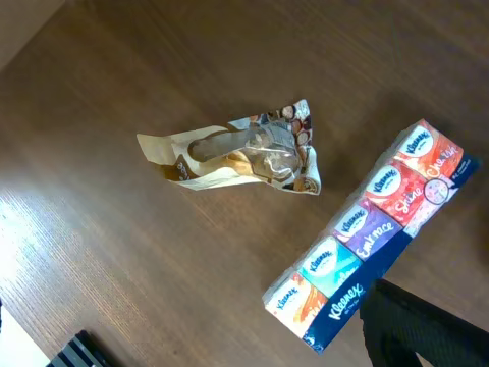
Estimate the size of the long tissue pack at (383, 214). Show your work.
Physical size: about 26.3 cm
Endpoints: (289, 328), (448, 138)
Size in the image = sqrt((448 - 289)^2 + (328 - 138)^2) = 248 px
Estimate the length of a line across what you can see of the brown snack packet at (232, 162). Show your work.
Physical size: about 17.4 cm
Endpoints: (165, 177), (312, 146)
Size in the image = sqrt((312 - 165)^2 + (177 - 146)^2) = 150 px
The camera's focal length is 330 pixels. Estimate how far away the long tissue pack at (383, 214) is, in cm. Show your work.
Distance from the camera = focal length * physical size / size in the image = 330 * 26.3 / 248 = 35.0 cm
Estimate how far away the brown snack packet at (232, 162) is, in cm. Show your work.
Distance from the camera = focal length * physical size / size in the image = 330 * 17.4 / 150 = 38.3 cm
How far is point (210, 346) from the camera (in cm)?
41.1
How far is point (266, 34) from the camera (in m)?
0.45
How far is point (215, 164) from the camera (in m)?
0.39
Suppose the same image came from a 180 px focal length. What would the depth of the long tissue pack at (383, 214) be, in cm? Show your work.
Distance from the camera = focal length * physical size / size in the image = 180 * 26.3 / 248 = 19.1 cm
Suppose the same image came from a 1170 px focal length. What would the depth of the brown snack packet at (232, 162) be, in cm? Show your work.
Distance from the camera = focal length * physical size / size in the image = 1170 * 17.4 / 150 = 135.7 cm
